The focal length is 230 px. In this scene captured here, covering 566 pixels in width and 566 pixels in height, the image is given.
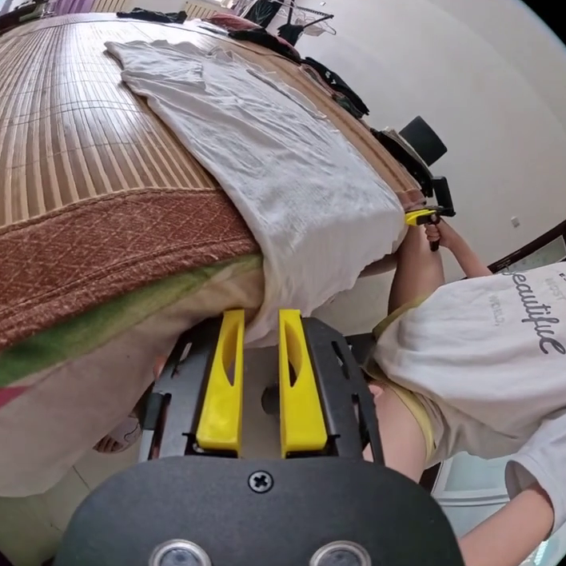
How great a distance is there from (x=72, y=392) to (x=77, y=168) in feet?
0.578

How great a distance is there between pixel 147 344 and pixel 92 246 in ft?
0.257

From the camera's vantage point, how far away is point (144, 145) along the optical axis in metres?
0.186

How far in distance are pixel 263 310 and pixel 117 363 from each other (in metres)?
0.144

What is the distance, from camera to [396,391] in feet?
1.454

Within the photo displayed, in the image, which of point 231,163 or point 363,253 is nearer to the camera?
point 231,163

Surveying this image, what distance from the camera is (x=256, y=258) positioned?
0.701ft

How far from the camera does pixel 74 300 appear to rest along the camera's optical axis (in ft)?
0.307

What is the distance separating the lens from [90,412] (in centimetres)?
11.2

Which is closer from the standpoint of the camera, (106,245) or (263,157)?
(106,245)

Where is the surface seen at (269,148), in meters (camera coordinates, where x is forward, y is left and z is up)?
(0.320, 0.017, 0.209)

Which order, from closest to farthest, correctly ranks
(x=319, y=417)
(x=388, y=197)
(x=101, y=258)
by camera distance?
(x=319, y=417) < (x=101, y=258) < (x=388, y=197)

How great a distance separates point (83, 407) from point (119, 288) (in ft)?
0.319

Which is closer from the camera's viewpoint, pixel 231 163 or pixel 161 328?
pixel 161 328

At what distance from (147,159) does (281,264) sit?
0.558ft

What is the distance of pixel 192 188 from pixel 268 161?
144 millimetres

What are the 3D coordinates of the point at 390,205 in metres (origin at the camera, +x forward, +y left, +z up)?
(0.564, -0.290, 0.213)

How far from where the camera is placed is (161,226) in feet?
0.504

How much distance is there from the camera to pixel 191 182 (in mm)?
205

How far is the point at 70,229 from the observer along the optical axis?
104mm

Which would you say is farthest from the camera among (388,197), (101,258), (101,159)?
(388,197)

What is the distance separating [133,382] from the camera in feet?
0.458

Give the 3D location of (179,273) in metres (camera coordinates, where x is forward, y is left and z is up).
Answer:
(0.151, 0.073, 0.008)
